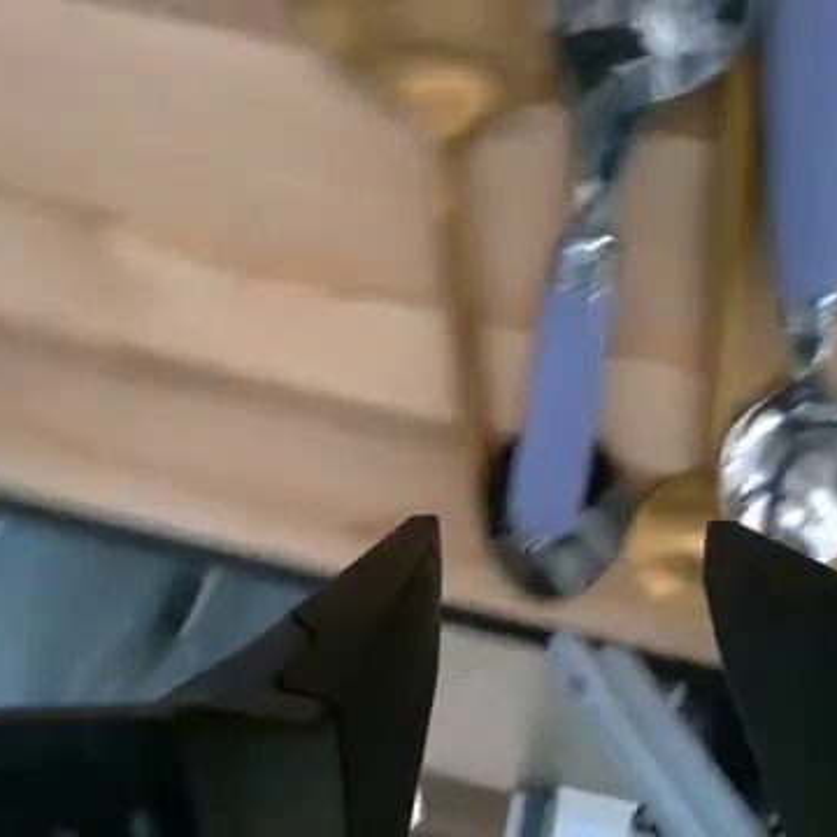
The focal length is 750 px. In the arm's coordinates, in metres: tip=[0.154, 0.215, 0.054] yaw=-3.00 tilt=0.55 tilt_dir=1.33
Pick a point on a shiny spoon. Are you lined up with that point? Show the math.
Shiny spoon: pixel (642, 47)
Where the gripper would land: (647, 271)
Error right in the image: about -0.006 m
Error up in the image: about 0.045 m
Image right, in the arm's axes = (cos(yaw), sin(yaw)) = (cos(-3.00), sin(-3.00)) = (-0.990, -0.141)
Image up, in the arm's axes = (-sin(yaw), cos(yaw)) = (0.141, -0.990)
Move = error right * image right + error up * image up = -0.006 * (-0.990, -0.141) + 0.045 * (0.141, -0.990) = (0.012, -0.044) m
Goal = tip + move = (0.154, 0.215) + (0.012, -0.044) = (0.166, 0.171) m
Distance to move = sqrt(0.012^2 + (-0.044)^2) = 0.046 m
Lined up (within 0.02 m)? 0.046 >= 0.02, so no
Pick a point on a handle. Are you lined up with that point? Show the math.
Handle: pixel (828, 33)
Where the gripper would land: (647, 271)
Error right in the image: about 0.020 m
Error up in the image: about 0.051 m
Image right, in the arm's axes = (cos(yaw), sin(yaw)) = (cos(-3.00), sin(-3.00)) = (-0.990, -0.141)
Image up, in the arm's axes = (-sin(yaw), cos(yaw)) = (0.141, -0.990)
Move = error right * image right + error up * image up = 0.020 * (-0.990, -0.141) + 0.051 * (0.141, -0.990) = (-0.013, -0.053) m
Goal = tip + move = (0.154, 0.215) + (-0.013, -0.053) = (0.141, 0.162) m
Distance to move = sqrt((-0.013)^2 + (-0.053)^2) = 0.055 m
Lined up (within 0.02 m)? 0.055 >= 0.02, so no
